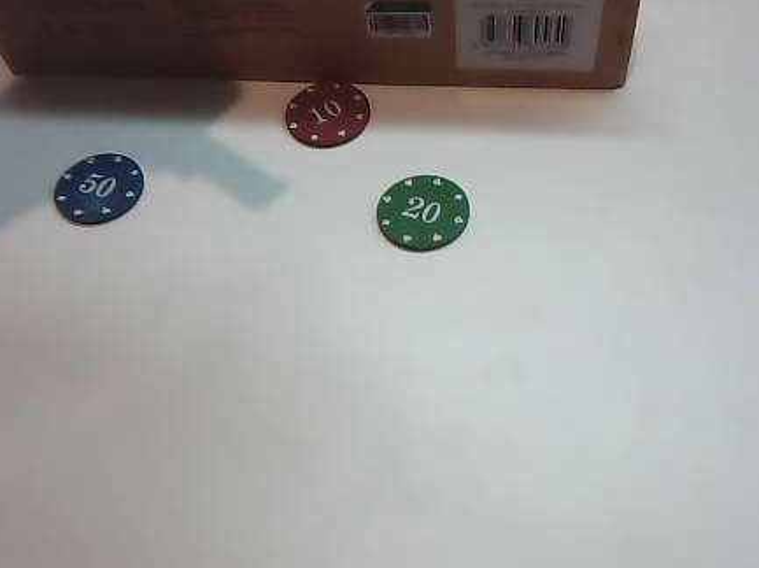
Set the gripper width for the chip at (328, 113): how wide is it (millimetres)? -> roughly 39 millimetres
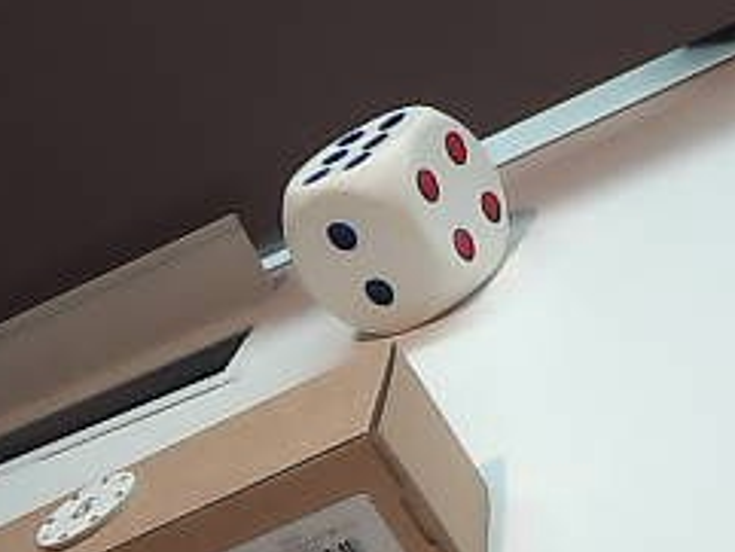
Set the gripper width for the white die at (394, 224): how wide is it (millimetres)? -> roughly 110 millimetres
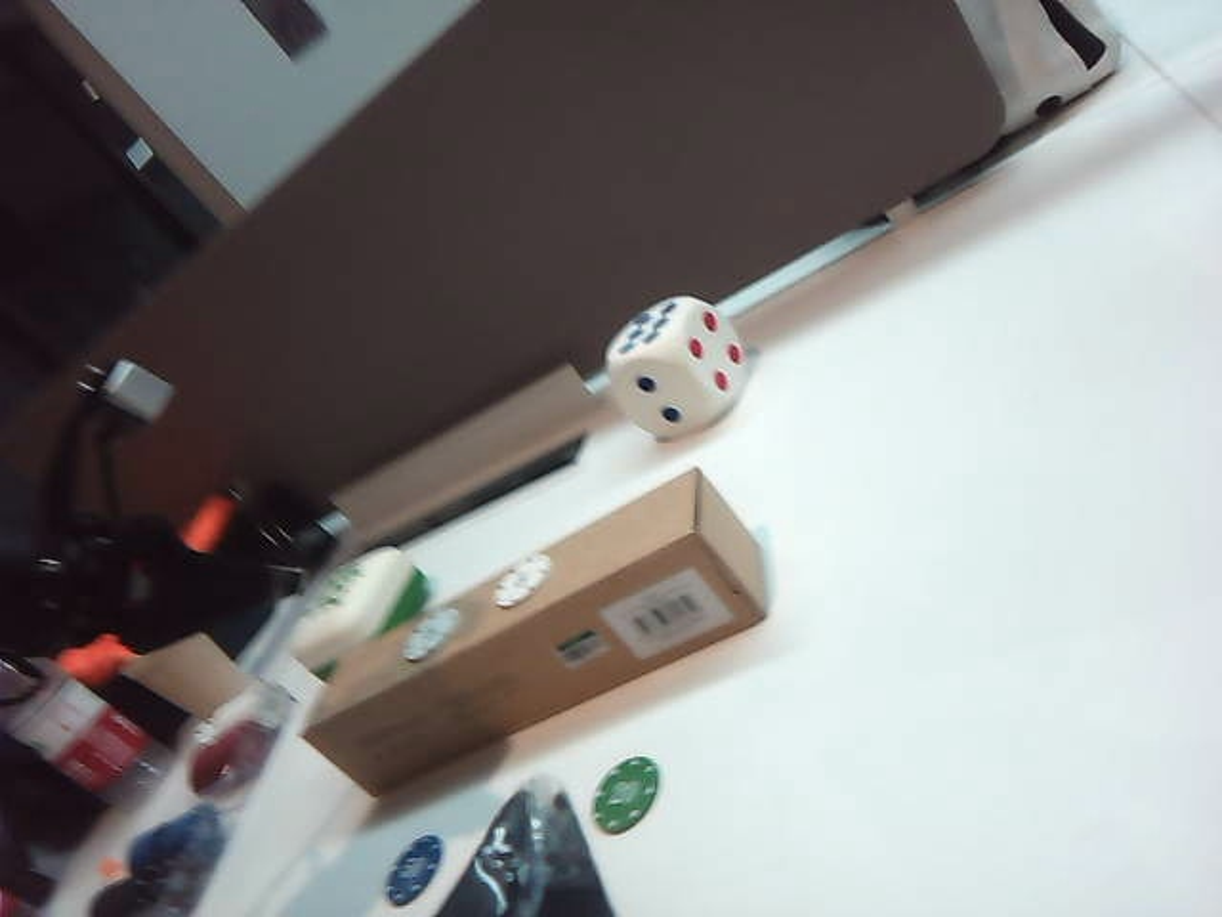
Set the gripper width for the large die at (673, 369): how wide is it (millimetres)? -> roughly 111 millimetres
